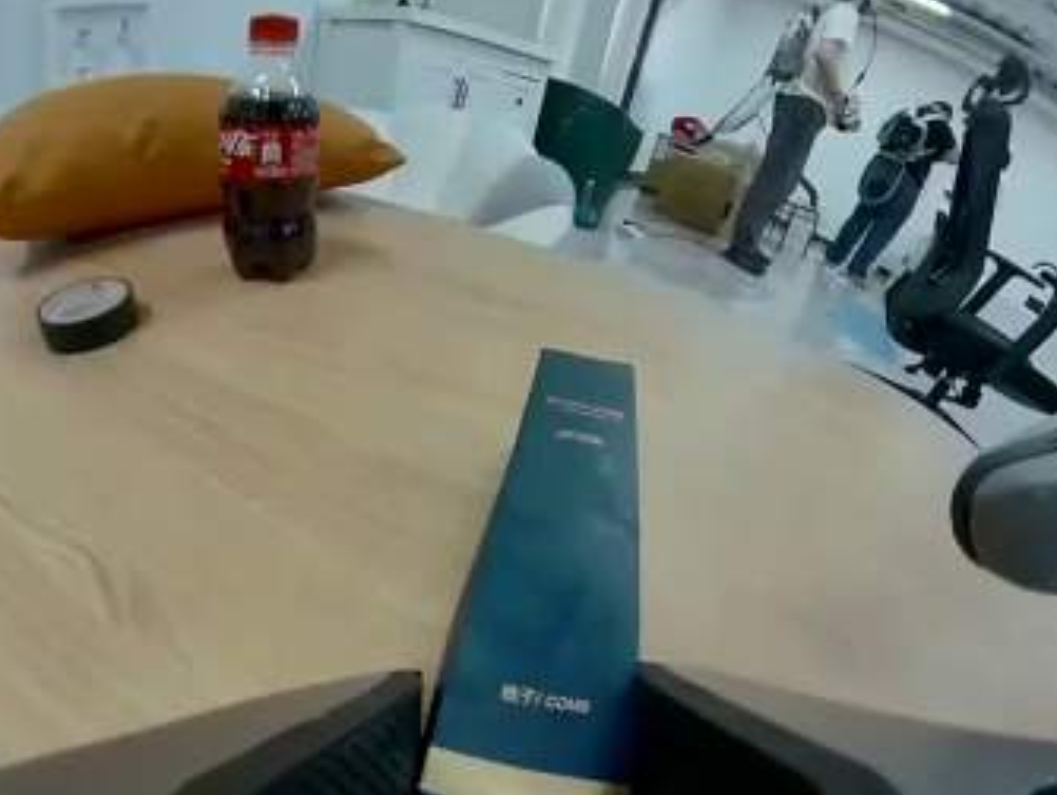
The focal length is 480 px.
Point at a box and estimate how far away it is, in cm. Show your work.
Pixel: (555, 552)
Edge pixels: (461, 599), (638, 607)
Size in the image = sqrt((638 - 461)**2 + (607 - 599)**2) = 177 px
True size ~ 4.0 cm
Distance = focal length * true size / size in the image = 480 * 4.0 / 177 = 10.8 cm
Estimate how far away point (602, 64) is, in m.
3.025
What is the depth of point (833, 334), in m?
2.059
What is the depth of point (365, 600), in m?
0.142
